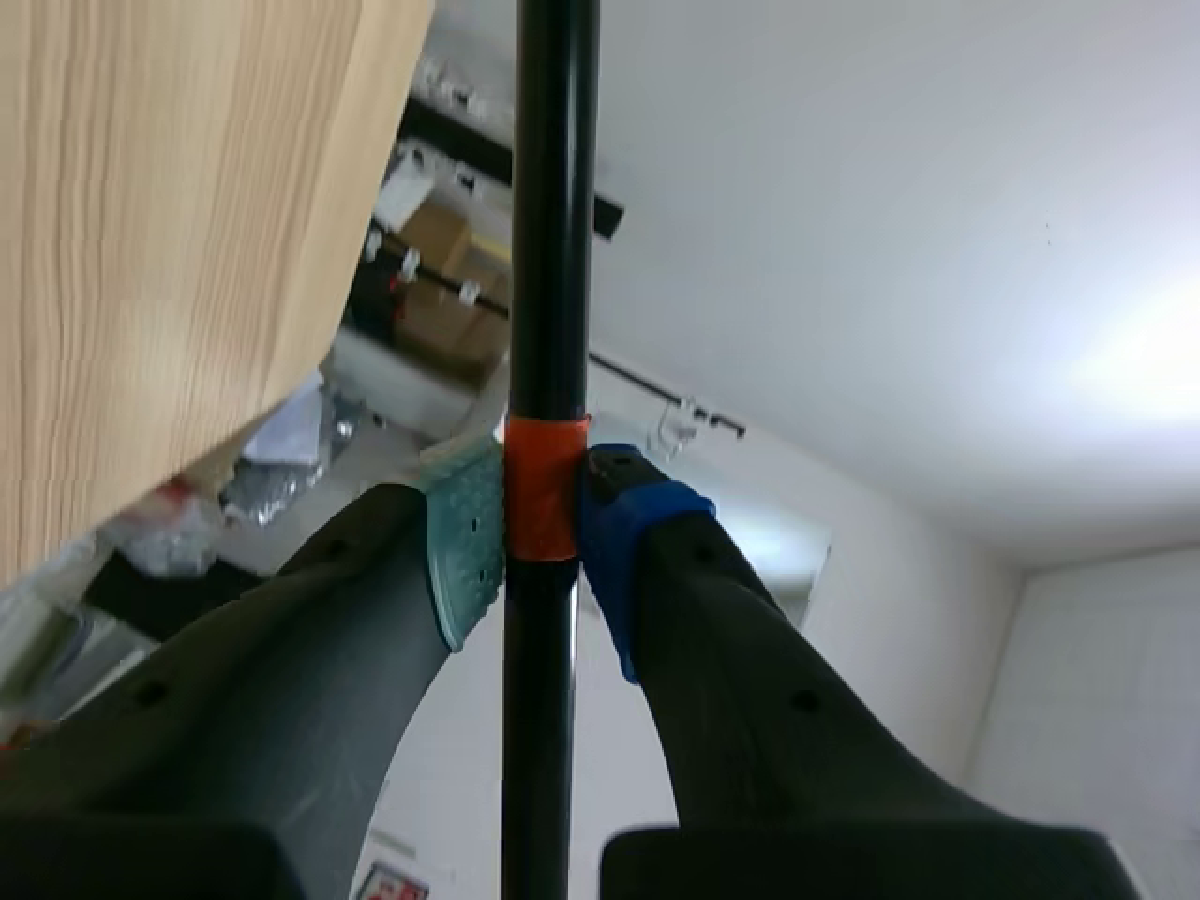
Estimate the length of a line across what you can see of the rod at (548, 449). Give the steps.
True size ≈ 1.2 cm
Edges: (506, 448), (581, 450)
Size in the image = sqrt((581 - 506)^2 + (450 - 448)^2) = 75 px
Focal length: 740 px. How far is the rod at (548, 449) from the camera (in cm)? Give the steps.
Depth = focal length * true size / size in the image = 740 * 1.2 / 75 = 11.8 cm
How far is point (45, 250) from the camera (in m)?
0.222
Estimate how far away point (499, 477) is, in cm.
11.8
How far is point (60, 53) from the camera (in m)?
0.195
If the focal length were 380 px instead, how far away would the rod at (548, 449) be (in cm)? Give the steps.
Depth = focal length * true size / size in the image = 380 * 1.2 / 75 = 6.1 cm
